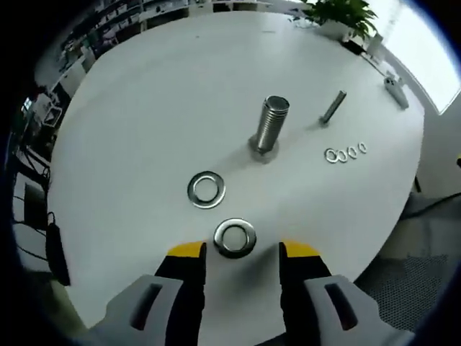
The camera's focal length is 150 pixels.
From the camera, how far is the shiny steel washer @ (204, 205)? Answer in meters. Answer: About 0.135 m.
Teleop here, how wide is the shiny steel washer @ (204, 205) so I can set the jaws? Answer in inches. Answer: I'd estimate 1.4 in.
